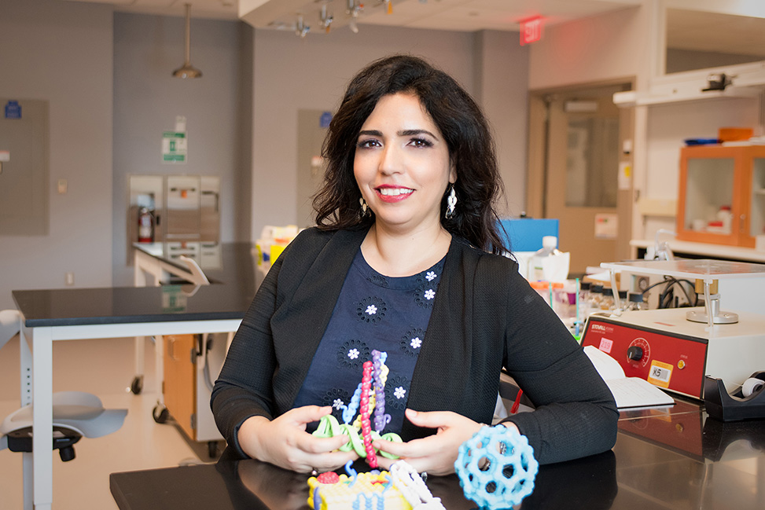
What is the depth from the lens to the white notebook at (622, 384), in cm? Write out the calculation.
Edge pixels: (585, 346), (672, 405)
Actual size parallel to the image plane ≈ 23.4 cm
Size in the image = √((672 − 585)² + (405 − 346)²) = 105 px
Focal length ≈ 730 px
Distance from the camera = focal length × actual size ÷ size in the image = 730 × 23.4 ÷ 105 = 162.7 cm
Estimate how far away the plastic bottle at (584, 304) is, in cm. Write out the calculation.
Edge pixels: (584, 282), (582, 322)
Actual size parallel to the image plane ≈ 13.7 cm
Size in the image = √((584 − 582)² + (322 − 282)²) = 40 px
Distance from the camera = focal length × actual size ÷ size in the image = 730 × 13.7 ÷ 40 = 250.0 cm
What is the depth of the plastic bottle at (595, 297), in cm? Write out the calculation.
Edge pixels: (596, 284), (590, 313)
Actual size parallel to the image plane ≈ 10.5 cm
Size in the image = √((596 − 590)² + (313 − 284)²) = 30 px
Distance from the camera = focal length × actual size ÷ size in the image = 730 × 10.5 ÷ 30 = 255.5 cm
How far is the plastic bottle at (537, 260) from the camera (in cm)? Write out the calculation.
Edge pixels: (553, 235), (530, 281)
Actual size parallel to the image plane ≈ 18.6 cm
Size in the image = √((553 − 530)² + (281 − 235)²) = 51 px
Distance from the camera = focal length × actual size ÷ size in the image = 730 × 18.6 ÷ 51 = 266.2 cm
